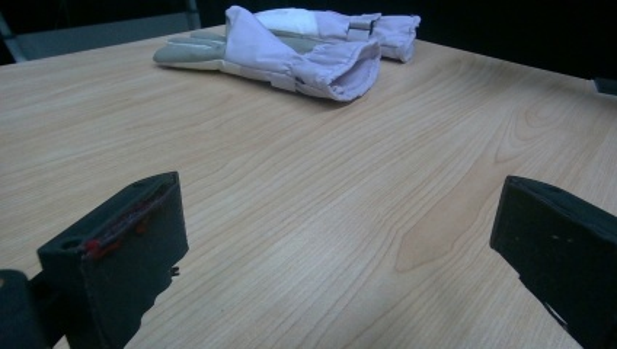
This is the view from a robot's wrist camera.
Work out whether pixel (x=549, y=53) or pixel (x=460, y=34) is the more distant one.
pixel (x=460, y=34)
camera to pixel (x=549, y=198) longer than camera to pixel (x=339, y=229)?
no
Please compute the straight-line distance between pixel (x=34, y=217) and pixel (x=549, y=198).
~23.4 centimetres
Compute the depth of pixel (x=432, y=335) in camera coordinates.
~12.8 centimetres
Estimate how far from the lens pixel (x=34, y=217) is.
~17.6 centimetres
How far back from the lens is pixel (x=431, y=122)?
~27.1 centimetres
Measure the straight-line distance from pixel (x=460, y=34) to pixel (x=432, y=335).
~46.7 centimetres
